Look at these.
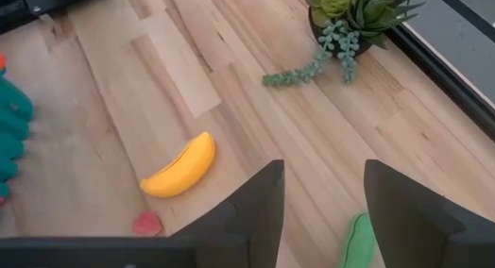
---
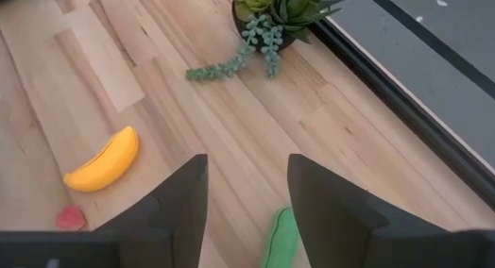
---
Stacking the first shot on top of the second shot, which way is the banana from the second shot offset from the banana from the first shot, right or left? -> left
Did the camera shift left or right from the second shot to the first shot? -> left
